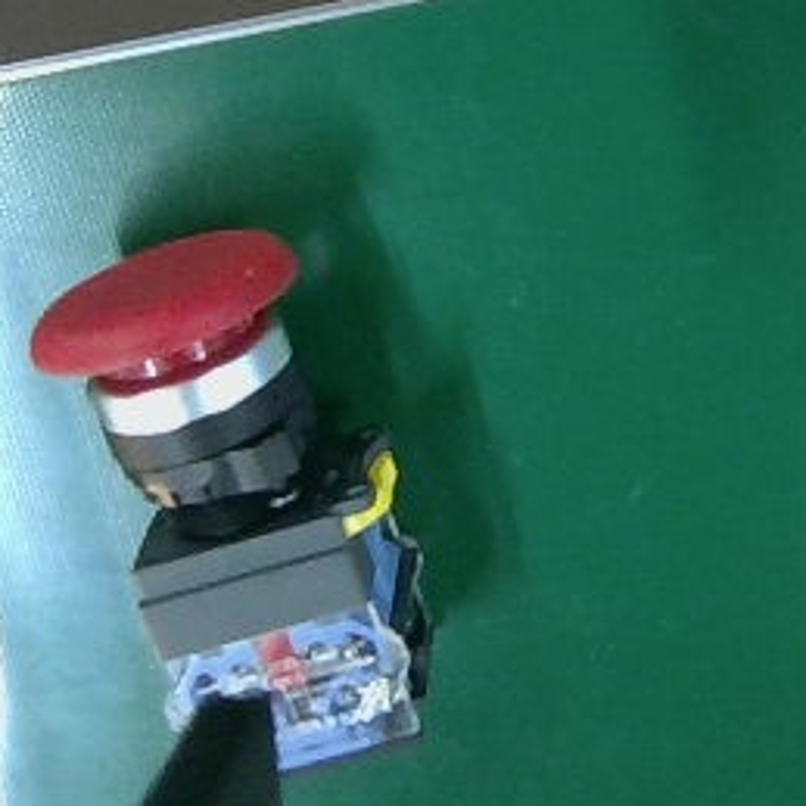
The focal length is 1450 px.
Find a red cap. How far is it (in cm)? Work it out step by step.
Location: (178, 306)
Edges: (49, 372), (291, 250)
Size in pixels = √((291 - 49)² + (372 - 250)²) = 271 px
Actual size ≈ 3.8 cm
Distance = focal length × actual size / size in pixels = 1450 × 3.8 / 271 = 20.3 cm
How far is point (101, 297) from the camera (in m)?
0.208
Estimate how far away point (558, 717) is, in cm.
24.4
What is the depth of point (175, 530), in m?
0.209
